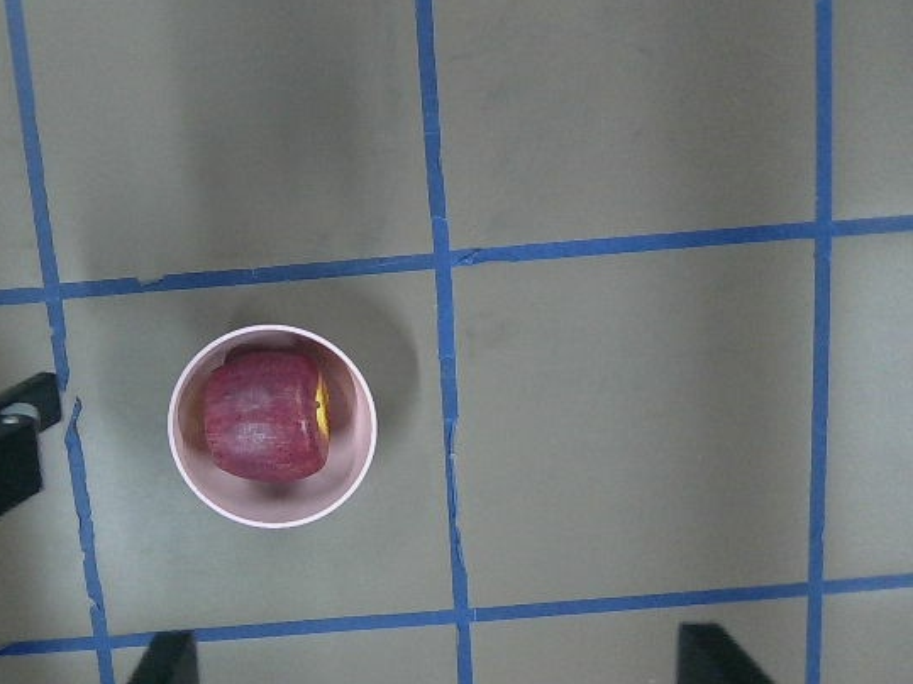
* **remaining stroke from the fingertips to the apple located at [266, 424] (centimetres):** 27.6
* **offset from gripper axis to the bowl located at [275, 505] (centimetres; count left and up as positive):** 7.4, -6.0
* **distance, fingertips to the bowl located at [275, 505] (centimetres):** 32.1
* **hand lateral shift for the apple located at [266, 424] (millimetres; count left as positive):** 74
